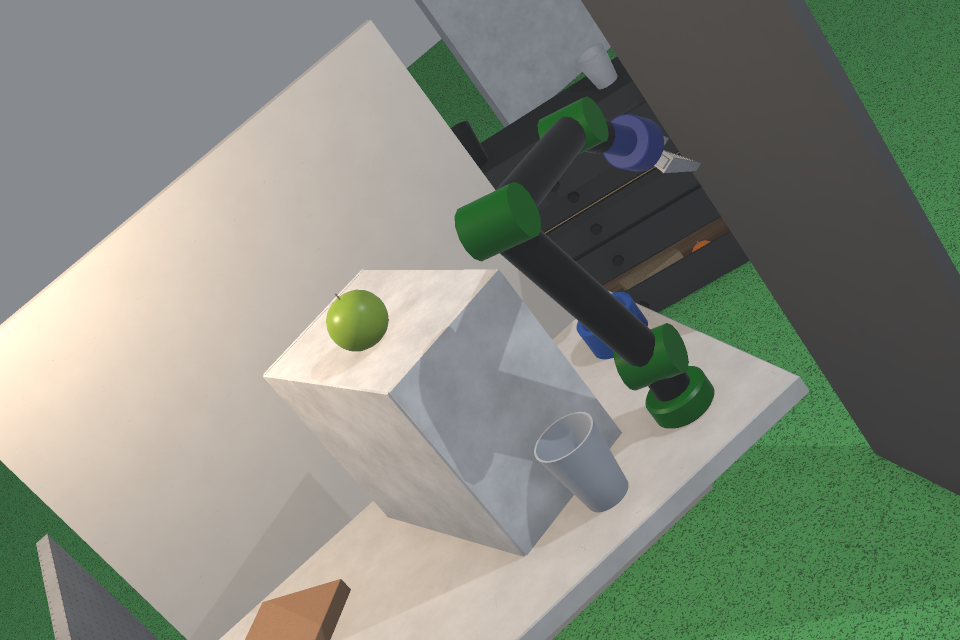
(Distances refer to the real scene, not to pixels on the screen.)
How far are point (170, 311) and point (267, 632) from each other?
550 mm

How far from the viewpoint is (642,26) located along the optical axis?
6.221 feet

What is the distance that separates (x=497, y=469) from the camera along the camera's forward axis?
5.516 feet

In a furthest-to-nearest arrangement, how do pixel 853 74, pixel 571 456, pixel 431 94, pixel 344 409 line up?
1. pixel 431 94
2. pixel 853 74
3. pixel 344 409
4. pixel 571 456

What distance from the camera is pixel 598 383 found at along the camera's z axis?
6.320 feet

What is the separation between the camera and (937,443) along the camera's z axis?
2.131 meters

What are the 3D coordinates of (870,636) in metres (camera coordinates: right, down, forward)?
(0.608, 0.493, 2.106)

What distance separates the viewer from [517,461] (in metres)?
1.699

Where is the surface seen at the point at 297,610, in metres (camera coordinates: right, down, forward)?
(-0.255, 0.406, 1.891)

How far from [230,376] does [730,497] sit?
98.2cm

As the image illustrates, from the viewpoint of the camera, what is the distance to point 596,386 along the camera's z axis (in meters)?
1.923

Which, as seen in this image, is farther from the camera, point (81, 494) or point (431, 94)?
point (431, 94)

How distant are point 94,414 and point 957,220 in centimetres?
177.2

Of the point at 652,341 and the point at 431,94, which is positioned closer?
the point at 652,341

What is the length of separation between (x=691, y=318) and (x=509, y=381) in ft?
4.988

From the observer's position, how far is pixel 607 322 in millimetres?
1618

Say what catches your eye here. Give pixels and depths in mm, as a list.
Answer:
- cup [584, 464]: 1639 mm

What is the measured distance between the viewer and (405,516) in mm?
1927
